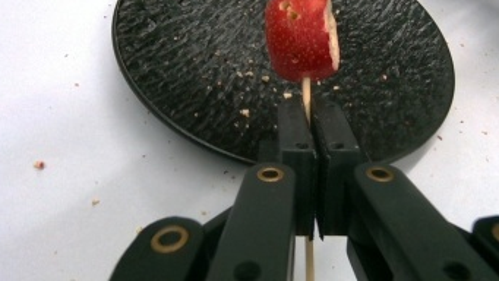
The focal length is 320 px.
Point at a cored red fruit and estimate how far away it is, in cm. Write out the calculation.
Location: (300, 22)
Endpoints: (266, 38), (336, 30)
Size in the image = √((336 - 266)² + (38 - 30)²) = 70 px
Physical size ≈ 2.0 cm
Distance = focal length × physical size / size in the image = 320 × 2.0 / 70 = 9.1 cm
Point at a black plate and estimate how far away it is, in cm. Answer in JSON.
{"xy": [188, 35], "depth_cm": 19.0}
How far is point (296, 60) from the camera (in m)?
0.090
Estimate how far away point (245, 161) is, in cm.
13.7
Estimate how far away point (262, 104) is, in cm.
16.9
